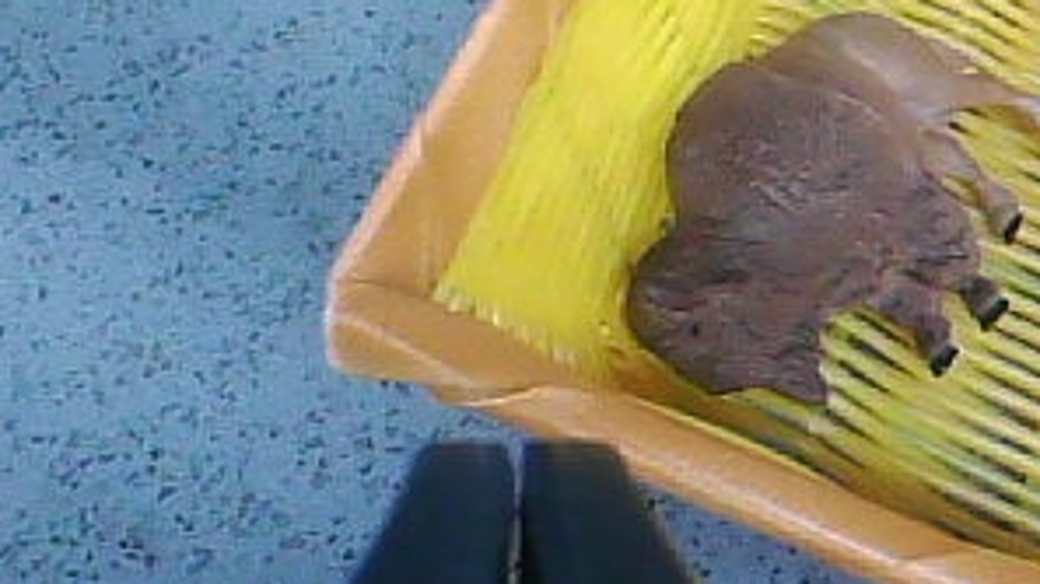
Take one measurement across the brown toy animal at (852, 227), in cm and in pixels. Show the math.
Actual span ≈ 5.9 cm
Endpoints: (671, 148), (1004, 294)
Span in the image = √((1004 − 671)² + (294 − 148)²) = 364 px
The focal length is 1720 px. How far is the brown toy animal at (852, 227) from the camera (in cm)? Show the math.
Distance from the camera = focal length × actual span ÷ span in the image = 1720 × 5.9 ÷ 364 = 27.9 cm
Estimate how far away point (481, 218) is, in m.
0.25
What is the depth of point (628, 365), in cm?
28.6
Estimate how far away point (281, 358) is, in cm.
30.9
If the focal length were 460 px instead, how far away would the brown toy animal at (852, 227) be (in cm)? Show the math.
Distance from the camera = focal length × actual span ÷ span in the image = 460 × 5.9 ÷ 364 = 7.5 cm
